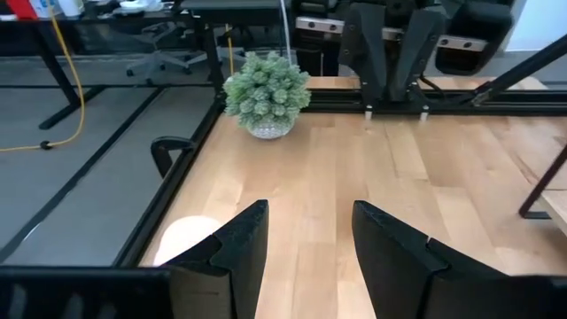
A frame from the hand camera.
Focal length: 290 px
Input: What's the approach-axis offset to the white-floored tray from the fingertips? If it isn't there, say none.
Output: none
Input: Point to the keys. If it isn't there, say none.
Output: none
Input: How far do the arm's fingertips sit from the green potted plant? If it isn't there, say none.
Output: 36.3 centimeters
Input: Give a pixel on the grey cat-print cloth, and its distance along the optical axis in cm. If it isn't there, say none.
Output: none
